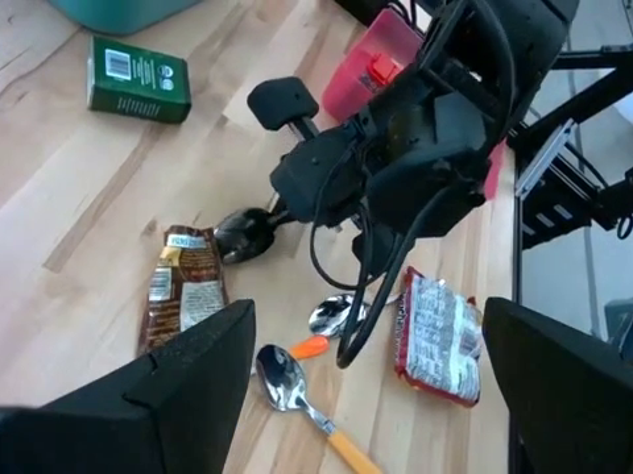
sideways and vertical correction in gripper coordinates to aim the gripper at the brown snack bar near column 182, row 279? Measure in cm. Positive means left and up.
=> (12.7, -8.5)
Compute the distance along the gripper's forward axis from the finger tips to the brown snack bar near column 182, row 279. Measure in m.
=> 0.202
